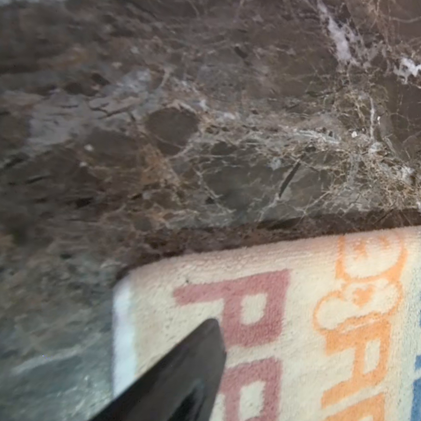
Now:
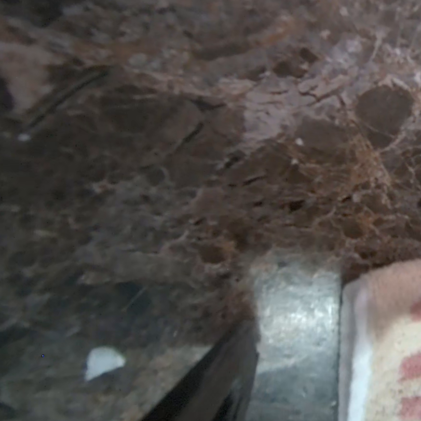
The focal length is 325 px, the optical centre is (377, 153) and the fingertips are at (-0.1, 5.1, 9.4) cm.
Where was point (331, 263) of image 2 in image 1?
[120, 253]
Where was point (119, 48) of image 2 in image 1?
out of view
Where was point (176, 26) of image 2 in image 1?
out of view
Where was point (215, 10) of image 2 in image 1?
[4, 36]
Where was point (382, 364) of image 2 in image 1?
[149, 348]
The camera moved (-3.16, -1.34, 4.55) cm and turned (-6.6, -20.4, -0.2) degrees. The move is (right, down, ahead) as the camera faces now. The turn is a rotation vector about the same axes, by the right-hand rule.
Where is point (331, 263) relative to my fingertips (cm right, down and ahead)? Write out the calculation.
Same point in image 1: (120, 253)
Lens distortion: small
Without the rotation = (120, 253) rotated by (6.6, 20.4, 0.2) degrees = (275, 199)
Parallax in y = 199 − 263 = -64 px
Pixels from centre = 199 − 153 = 46 px
Depth = (focal length × move down − pixels from centre × move ahead) / parallax = (325 × (-1.34) − 46 × 4.55) / (-64) = (-435.5 − 209.3) / (-64) = -644.8 / (-64) = 10.1 cm
Right of the camera ≈ -1.4 cm
Down from the camera ≈ 3.2 cm
Offset = (right, down, depth) − fingertips = (-1.4, 3.2, 10.1) − (-0.1, 5.1, 9.4) = (-1.3, -1.9, 0.7) cm
Between the fingers? maybe
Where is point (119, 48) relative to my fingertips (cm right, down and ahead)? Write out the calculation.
Same point in image 1: out of view, so can't triangulate
Estimated depth ≈ 7.6 cm
Right of the camera ≈ -6.1 cm
Down from the camera ≈ -2.3 cm
Offset = (right, down, depth) − fingertips = (-6.1, -2.3, 7.6) − (-0.1, 5.1, 9.4) = (-6.0, -7.4, -1.8) cm
Between the fingers? no
